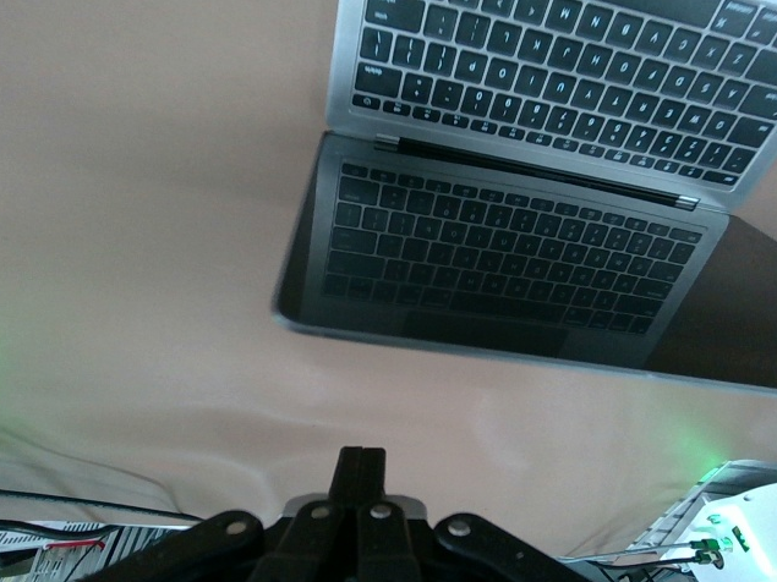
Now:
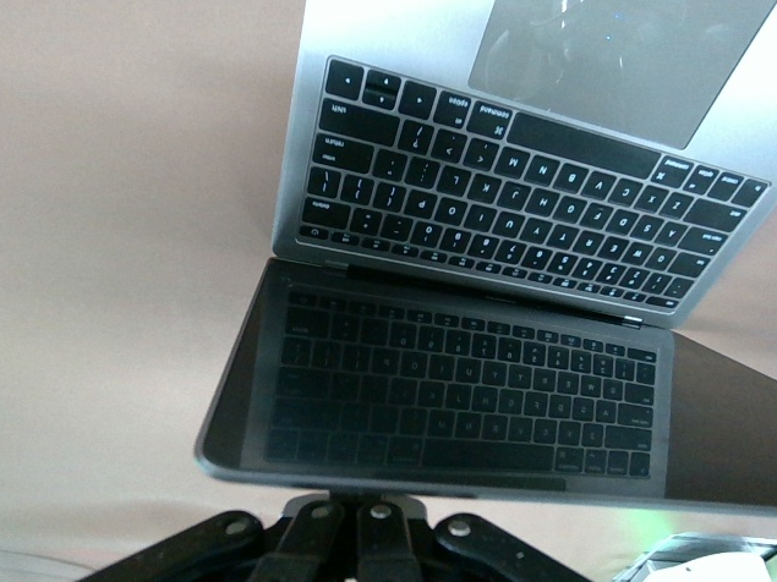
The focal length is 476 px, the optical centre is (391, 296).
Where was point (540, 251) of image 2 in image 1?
[592, 118]
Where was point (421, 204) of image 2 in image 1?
[471, 67]
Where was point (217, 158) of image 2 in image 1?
[273, 23]
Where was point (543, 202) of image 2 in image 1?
[596, 60]
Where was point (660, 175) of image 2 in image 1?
[720, 22]
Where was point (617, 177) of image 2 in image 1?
[674, 27]
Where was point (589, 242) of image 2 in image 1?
[643, 107]
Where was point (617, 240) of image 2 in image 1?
[673, 103]
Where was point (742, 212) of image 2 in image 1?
out of view
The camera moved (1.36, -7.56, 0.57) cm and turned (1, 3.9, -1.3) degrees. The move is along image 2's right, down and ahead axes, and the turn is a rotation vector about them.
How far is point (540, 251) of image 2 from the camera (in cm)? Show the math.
In image 1: (592, 118)
Lens distortion: small
With the camera's turn undone = (592, 118) rotated by (-1, -3.9, 1.3) degrees = (557, 136)
Parallax in y = 136 - 251 = -115 px
Pixels from centre = 136 - 296 = -160 px
Depth = (focal length · move down - pixels from centre · move ahead) / parallax = (476 · (-7.56) - (-160) · 0.57) / (-115) = (-3598.56 - (-91.2)) / (-115) = -3507.36 / (-115) = 30.5 cm
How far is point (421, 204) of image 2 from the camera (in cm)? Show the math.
In image 1: (471, 67)
Lens distortion: small
With the camera's turn undone = (471, 67) rotated by (-1, -3.9, 1.3) degrees = (442, 81)
Parallax in y = 81 - 204 = -123 px
Pixels from centre = 81 - 296 = -215 px
Depth = (focal length · move down - pixels from centre · move ahead) / parallax = (476 · (-7.56) - (-215) · 0.57) / (-123) = (-3598.56 - (-122.55)) / (-123) = -3476.01 / (-123) = 28.3 cm
